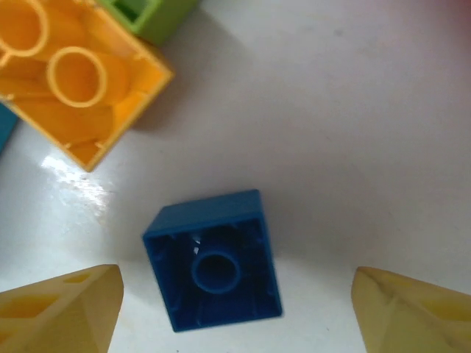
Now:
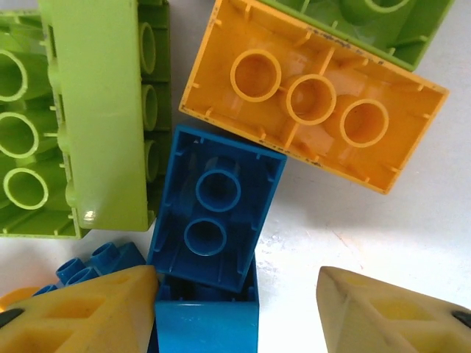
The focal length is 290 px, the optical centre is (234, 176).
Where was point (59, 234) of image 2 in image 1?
out of view
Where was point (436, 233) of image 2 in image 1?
hidden
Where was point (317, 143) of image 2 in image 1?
[50, 91]
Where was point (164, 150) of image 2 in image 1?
out of view
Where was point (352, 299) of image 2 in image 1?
on the gripper
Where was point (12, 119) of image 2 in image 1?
out of view
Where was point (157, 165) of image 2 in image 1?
out of view
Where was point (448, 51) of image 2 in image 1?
[244, 54]
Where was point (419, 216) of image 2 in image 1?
hidden
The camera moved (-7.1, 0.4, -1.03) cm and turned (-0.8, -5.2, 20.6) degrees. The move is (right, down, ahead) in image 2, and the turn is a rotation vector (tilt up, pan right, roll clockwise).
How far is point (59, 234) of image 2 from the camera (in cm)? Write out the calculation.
In image 1: out of view, so can't triangulate
Depth ≈ 8.8 cm
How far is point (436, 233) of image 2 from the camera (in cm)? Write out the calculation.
In image 1: hidden, so can't triangulate
Depth ≈ 11.2 cm
